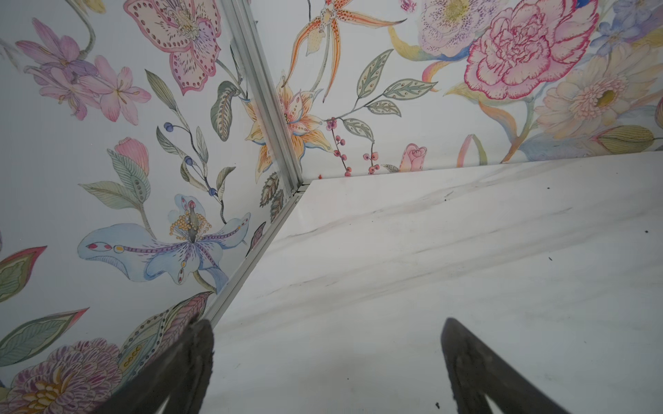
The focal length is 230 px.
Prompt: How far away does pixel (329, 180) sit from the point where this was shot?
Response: roughly 0.498 metres

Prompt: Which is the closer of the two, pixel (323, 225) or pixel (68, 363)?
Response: pixel (68, 363)

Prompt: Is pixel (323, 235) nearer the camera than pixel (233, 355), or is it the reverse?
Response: pixel (233, 355)

